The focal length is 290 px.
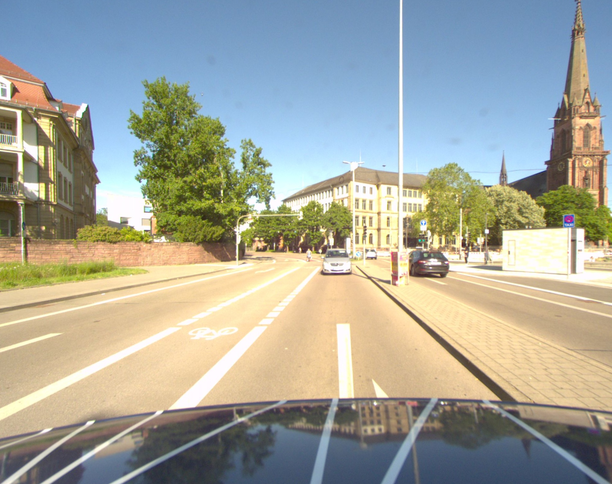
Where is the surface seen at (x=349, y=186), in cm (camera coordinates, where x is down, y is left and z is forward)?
(-1461, -1196, 7634)

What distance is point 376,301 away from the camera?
29.1 ft

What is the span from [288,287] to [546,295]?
10.2 metres

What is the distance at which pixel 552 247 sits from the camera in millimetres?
16157

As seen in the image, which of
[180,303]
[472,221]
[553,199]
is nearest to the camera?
[180,303]

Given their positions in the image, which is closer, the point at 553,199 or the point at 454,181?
the point at 454,181

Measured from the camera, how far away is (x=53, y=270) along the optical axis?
1649cm

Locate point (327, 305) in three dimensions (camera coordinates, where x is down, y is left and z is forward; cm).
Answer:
(191, -72, 879)

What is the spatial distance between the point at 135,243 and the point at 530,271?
30630 mm

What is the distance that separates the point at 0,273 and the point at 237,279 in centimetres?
973

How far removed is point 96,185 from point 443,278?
7235 cm

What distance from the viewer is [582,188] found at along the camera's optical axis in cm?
7199

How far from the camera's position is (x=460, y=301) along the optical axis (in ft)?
27.7

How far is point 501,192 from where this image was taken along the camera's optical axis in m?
61.3

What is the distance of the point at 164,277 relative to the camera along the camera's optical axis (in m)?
18.5

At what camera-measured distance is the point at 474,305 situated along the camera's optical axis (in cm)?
777

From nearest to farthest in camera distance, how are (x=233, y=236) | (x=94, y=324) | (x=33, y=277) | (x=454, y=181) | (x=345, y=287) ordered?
(x=94, y=324) → (x=345, y=287) → (x=33, y=277) → (x=233, y=236) → (x=454, y=181)

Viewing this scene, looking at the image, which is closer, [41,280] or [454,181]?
[41,280]

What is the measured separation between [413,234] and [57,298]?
2704 inches

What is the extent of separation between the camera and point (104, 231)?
84.2 ft

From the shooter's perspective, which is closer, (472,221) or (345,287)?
(345,287)

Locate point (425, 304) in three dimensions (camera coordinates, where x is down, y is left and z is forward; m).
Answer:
(1.68, -3.29, 7.59)

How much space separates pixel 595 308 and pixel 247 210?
34054 mm
